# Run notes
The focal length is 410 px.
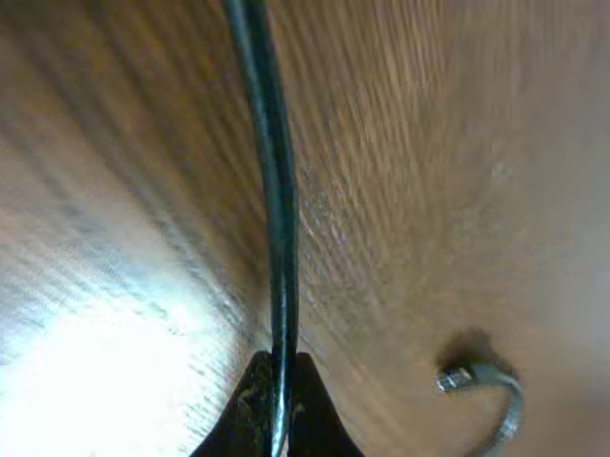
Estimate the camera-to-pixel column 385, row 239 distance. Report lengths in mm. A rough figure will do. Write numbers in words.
One hundred fourteen millimetres.
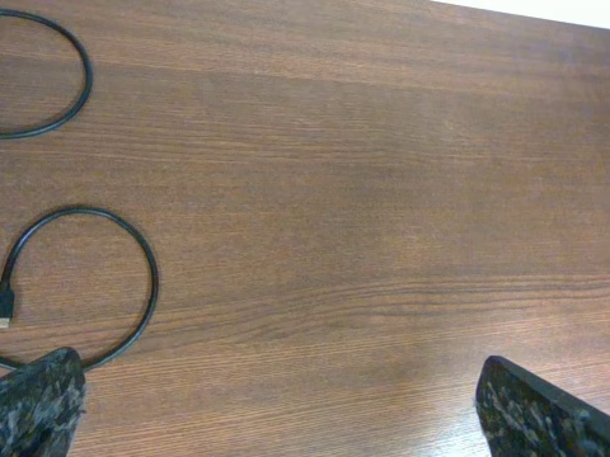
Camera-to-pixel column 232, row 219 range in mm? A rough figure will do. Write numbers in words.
Three hundred eighty-three millimetres.
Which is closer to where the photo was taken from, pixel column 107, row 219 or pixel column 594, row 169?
Pixel column 107, row 219.
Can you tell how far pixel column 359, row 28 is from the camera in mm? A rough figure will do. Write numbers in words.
Five hundred fourteen millimetres.
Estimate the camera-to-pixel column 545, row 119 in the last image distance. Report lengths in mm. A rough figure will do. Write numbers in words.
Five hundred seventy-one millimetres.
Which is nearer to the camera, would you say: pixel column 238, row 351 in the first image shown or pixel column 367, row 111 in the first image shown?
Pixel column 367, row 111 in the first image shown.
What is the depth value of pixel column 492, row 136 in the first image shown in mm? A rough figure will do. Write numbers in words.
One hundred eleven millimetres.
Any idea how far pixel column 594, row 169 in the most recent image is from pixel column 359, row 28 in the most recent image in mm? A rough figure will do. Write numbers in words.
Three hundred sixty-nine millimetres.
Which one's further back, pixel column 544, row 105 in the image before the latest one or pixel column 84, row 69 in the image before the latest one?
Pixel column 544, row 105 in the image before the latest one.
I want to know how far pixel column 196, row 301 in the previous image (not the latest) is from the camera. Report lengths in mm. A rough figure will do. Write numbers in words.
Ninety-seven millimetres.
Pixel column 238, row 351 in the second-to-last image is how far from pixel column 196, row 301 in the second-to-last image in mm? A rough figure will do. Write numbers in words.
Twenty-four millimetres.
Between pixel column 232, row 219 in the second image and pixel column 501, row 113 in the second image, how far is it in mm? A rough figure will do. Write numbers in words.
Three hundred ninety-one millimetres.
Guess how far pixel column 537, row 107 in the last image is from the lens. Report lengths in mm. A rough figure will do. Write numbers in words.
Five hundred seventy-three millimetres.
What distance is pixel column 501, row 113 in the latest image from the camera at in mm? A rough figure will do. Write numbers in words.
Five hundred forty-seven millimetres.
